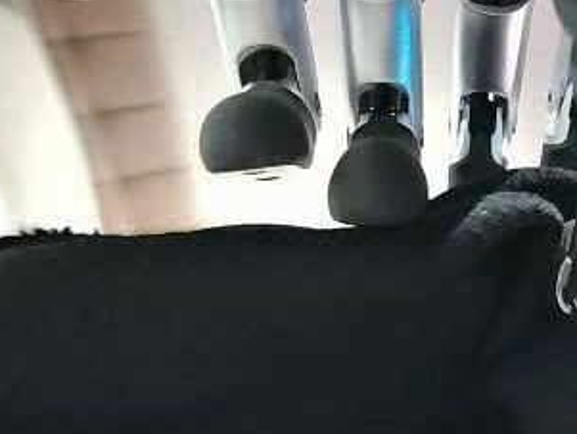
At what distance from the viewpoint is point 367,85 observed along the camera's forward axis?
0.15 metres

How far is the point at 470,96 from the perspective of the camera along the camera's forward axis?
0.506 ft

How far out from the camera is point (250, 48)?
14.0 cm

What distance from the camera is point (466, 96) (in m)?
0.15

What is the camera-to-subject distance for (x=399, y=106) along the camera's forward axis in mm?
151

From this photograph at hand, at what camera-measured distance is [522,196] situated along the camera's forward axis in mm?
91

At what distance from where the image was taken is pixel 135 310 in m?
0.08
